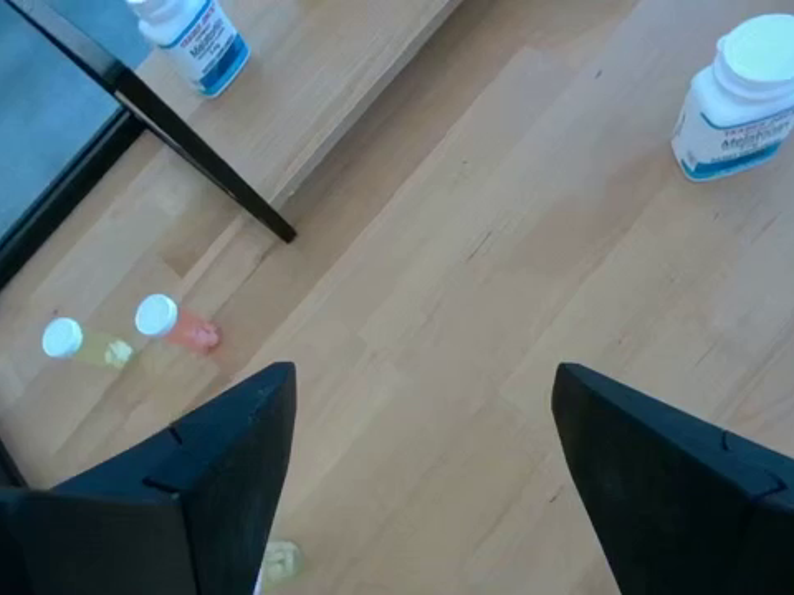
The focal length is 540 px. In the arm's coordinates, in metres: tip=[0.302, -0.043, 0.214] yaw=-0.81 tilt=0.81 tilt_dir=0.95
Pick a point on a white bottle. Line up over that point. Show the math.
White bottle: pixel (751, 95)
Going straight down, the gripper lands at: (463, 499)
Offset right in the picture ~ 0.154 m
Offset up in the picture ~ 0.170 m
Picture right, in the arm's axes = (cos(yaw), sin(yaw)) = (cos(-0.81), sin(-0.81)) = (0.689, -0.724)
Picture up, in the arm's axes = (-sin(yaw), cos(yaw)) = (0.724, 0.689)
Move = offset right * picture right + offset up * picture up = 0.154 * (0.689, -0.724) + 0.170 * (0.724, 0.689) = (0.229, 0.006) m
New position = tip + move = (0.302, -0.043) + (0.229, 0.006) = (0.531, -0.037) m
Length of the move = sqrt(0.229**2 + 0.006**2) = 0.229 m
Lined up before the move (within 0.02 m)? 0.229 >= 0.02, so no
